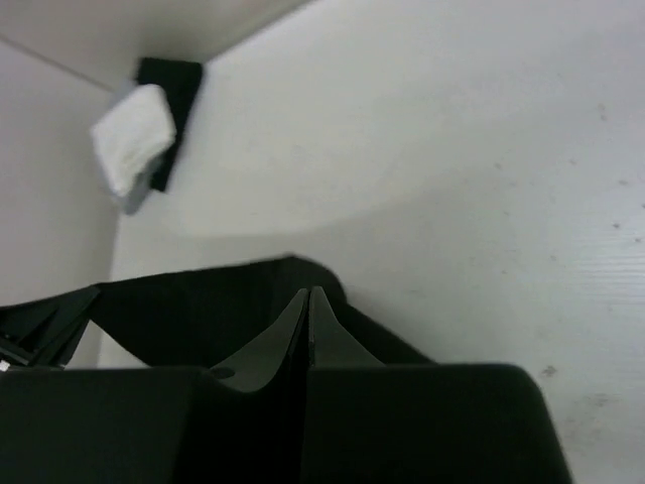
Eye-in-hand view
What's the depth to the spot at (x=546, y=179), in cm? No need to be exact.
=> 30 cm
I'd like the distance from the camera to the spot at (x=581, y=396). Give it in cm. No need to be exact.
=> 26 cm
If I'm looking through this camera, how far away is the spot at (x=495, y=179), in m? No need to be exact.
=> 0.32 m
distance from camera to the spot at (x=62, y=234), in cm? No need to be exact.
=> 74 cm
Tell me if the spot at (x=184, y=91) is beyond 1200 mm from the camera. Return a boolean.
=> false
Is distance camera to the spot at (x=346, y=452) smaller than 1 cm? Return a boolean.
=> false
